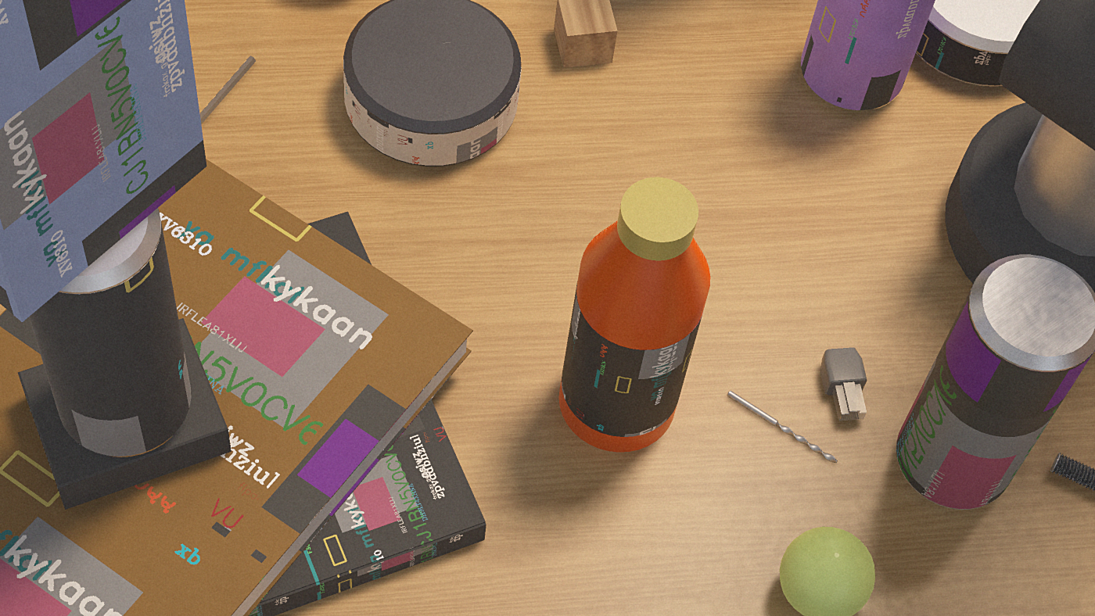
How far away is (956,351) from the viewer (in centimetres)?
76.9

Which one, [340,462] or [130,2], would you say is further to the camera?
[340,462]

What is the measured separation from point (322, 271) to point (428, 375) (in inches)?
2.74

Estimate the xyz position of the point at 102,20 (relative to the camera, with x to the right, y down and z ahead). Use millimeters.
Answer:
(-133, -86, 575)

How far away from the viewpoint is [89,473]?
2.509ft

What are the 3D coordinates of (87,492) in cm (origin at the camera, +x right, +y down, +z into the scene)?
(-18.6, 7.5, 77.5)

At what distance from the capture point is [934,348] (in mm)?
892

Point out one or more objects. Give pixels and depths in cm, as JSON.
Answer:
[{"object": "cube", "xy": [585, 32], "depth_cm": 94.1}, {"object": "bottle", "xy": [635, 320], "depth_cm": 75.8}]

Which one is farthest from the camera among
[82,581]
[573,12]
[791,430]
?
[573,12]

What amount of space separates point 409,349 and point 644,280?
0.131 m

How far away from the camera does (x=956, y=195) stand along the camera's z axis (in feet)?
2.978

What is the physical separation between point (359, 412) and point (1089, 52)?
33.7 cm

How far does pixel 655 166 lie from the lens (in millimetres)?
934

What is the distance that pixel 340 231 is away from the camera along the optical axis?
88.1 cm

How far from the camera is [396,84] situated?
904 millimetres

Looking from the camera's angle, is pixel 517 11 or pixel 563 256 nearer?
pixel 563 256

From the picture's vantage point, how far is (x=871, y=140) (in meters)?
0.952

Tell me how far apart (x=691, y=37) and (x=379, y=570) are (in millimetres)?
334
